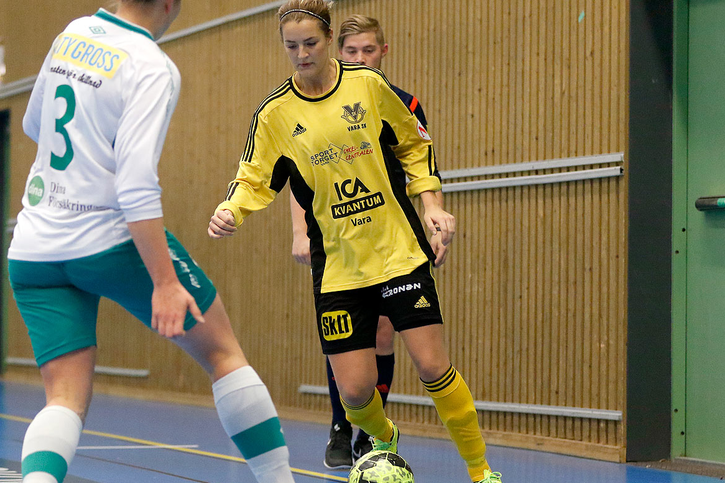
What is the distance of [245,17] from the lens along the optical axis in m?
18.8

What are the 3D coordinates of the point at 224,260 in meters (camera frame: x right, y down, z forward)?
(-1.19, 0.16, 19.29)

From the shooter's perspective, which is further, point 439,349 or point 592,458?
point 592,458

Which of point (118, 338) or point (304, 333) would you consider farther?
point (118, 338)

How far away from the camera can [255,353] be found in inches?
727

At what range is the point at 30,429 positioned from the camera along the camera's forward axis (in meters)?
5.84

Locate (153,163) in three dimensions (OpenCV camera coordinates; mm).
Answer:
(-527, -196, 5642)

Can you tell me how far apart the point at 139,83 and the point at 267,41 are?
1249cm

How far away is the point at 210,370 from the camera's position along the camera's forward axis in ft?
20.5

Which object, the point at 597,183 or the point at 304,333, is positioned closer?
the point at 597,183

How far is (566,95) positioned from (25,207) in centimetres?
696

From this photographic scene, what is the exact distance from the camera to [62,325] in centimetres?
595

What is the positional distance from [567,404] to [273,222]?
18.1 ft

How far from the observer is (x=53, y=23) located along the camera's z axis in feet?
81.8

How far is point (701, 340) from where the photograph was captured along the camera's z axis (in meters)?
12.1

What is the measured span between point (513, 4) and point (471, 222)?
57.1 inches

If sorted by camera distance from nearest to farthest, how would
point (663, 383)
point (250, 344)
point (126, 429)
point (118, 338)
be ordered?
1. point (663, 383)
2. point (126, 429)
3. point (250, 344)
4. point (118, 338)

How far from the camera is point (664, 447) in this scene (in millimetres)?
12193

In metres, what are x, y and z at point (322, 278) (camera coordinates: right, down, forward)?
(-0.15, 0.14, 8.51)

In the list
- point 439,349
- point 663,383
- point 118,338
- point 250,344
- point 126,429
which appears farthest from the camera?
point 118,338

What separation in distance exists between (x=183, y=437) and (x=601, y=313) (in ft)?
10.2

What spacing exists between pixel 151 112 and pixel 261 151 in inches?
107

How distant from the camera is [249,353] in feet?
61.0
